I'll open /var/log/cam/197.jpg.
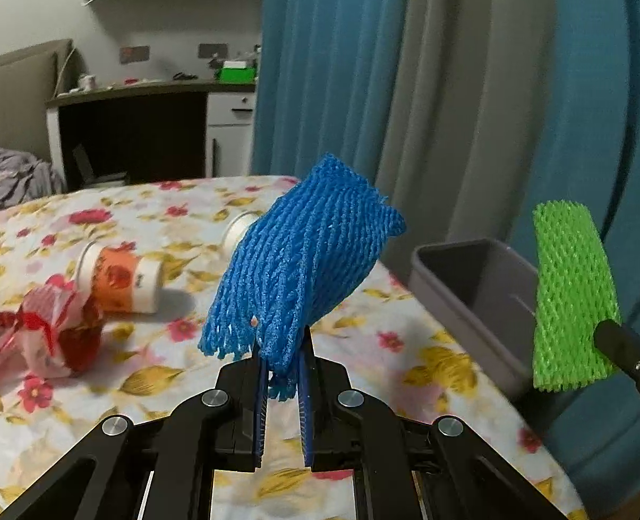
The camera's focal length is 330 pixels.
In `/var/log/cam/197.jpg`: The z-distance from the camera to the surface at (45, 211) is 429 mm.
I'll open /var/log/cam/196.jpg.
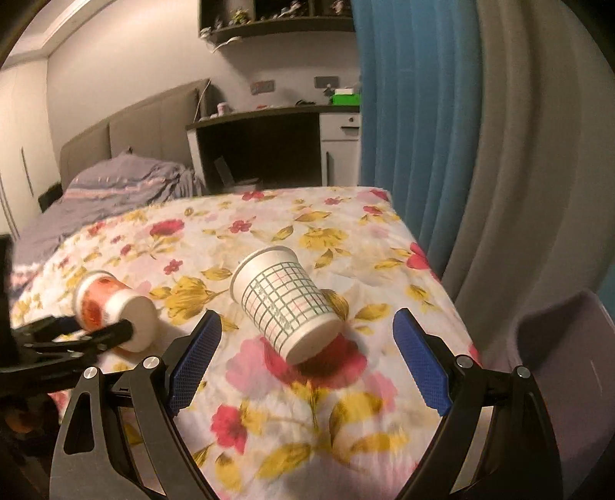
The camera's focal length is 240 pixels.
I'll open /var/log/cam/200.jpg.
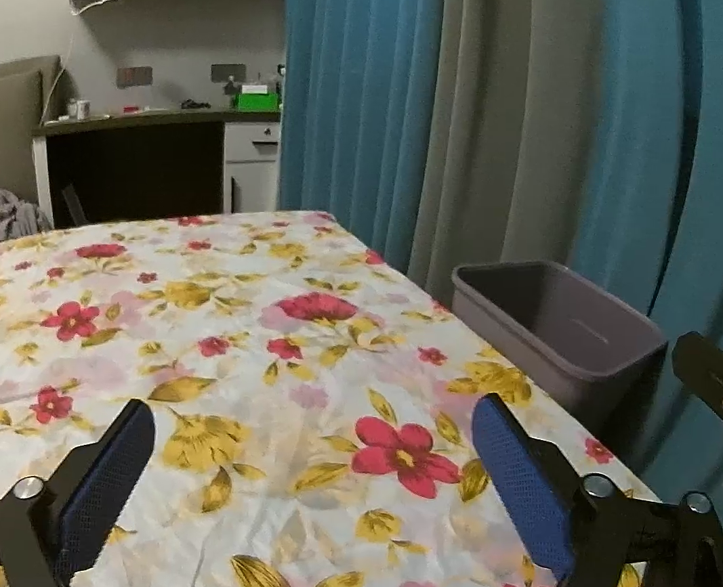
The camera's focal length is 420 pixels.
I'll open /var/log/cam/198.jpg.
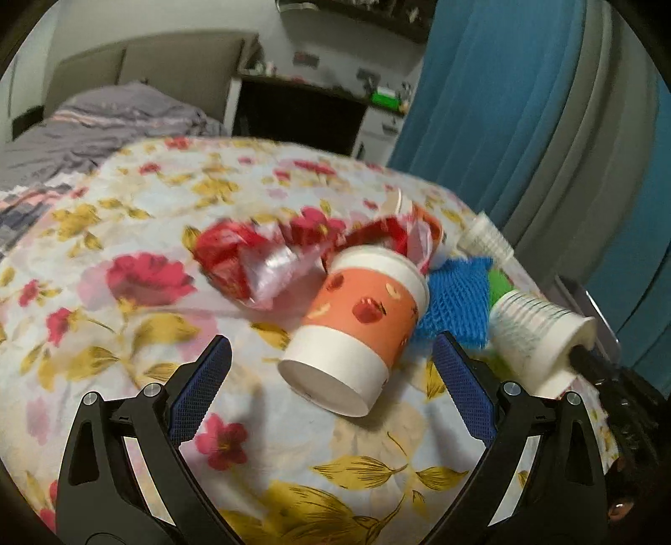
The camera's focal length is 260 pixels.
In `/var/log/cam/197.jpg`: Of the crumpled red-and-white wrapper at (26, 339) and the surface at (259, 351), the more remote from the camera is the crumpled red-and-white wrapper at (26, 339).
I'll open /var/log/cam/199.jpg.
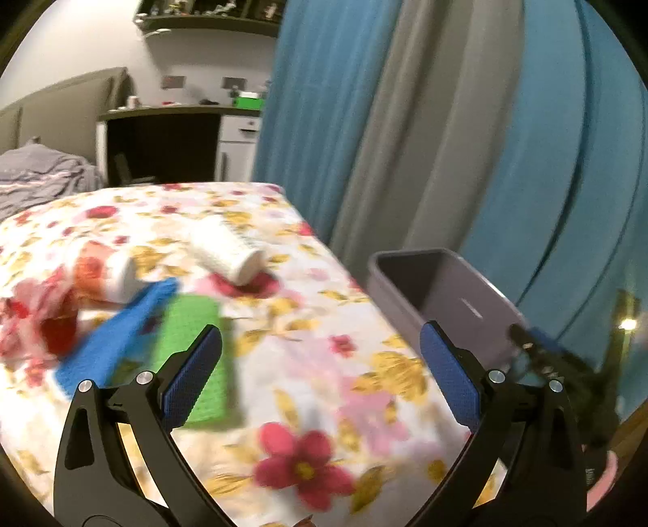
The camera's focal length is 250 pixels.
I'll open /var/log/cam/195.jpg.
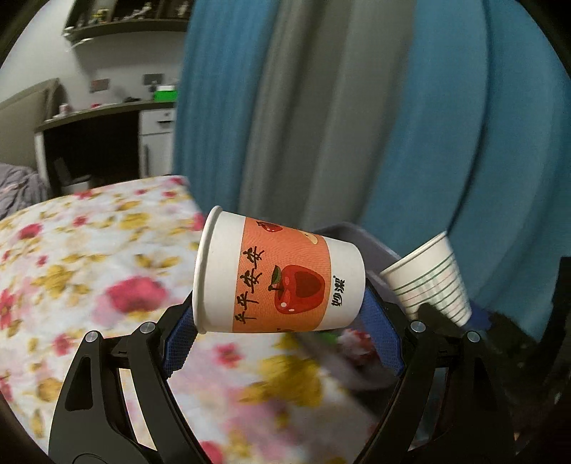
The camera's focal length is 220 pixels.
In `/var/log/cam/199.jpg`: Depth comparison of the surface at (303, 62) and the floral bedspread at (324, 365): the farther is the surface at (303, 62).
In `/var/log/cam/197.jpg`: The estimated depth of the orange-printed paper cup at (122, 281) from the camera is 259 mm.
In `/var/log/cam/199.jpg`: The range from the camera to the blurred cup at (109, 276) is 177 mm.
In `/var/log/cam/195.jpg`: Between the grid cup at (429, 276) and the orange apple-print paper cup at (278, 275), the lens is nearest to the orange apple-print paper cup.
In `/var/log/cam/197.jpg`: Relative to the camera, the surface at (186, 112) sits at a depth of 1262 mm.
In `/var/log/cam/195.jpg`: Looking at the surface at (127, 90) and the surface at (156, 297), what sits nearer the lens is the surface at (156, 297).
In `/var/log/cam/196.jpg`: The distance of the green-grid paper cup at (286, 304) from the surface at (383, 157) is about 801 mm.
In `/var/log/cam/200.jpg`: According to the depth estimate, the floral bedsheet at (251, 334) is 393 mm from the camera.
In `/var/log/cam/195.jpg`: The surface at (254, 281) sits 87 mm from the camera.
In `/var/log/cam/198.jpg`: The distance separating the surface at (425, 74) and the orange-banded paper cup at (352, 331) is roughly 1420 mm.
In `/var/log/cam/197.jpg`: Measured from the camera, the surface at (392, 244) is 637 mm away.
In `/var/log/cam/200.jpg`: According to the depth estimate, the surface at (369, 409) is 321 mm from the camera.
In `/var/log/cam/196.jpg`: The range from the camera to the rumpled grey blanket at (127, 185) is 1139 mm.
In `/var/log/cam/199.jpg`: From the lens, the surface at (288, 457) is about 141 mm away.
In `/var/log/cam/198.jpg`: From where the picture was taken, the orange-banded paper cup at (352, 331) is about 116 mm away.
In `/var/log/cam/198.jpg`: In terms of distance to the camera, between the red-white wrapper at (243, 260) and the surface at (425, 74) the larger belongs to the surface at (425, 74).
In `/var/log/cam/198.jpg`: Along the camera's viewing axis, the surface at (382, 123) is 1201 mm out.
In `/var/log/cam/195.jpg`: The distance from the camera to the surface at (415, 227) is 309 mm.
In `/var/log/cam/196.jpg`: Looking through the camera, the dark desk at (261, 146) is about 1372 mm away.
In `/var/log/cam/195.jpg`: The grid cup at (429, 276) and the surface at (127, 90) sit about 1959 mm from each other.
